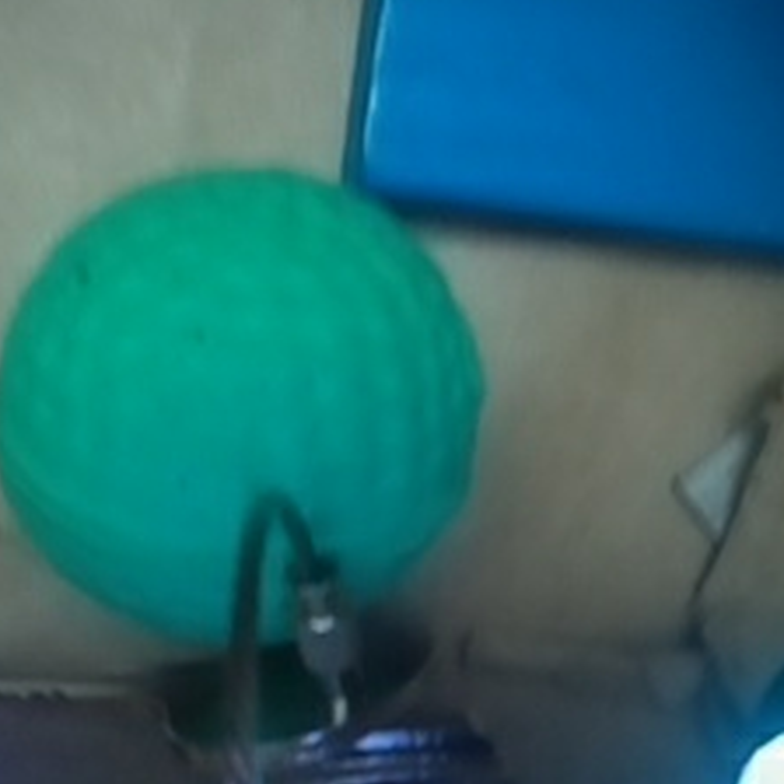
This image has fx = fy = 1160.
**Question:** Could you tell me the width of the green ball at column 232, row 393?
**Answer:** 3.8cm

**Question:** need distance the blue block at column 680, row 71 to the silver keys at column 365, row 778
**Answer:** 6.8cm

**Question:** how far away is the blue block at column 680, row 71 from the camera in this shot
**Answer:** 10.4cm

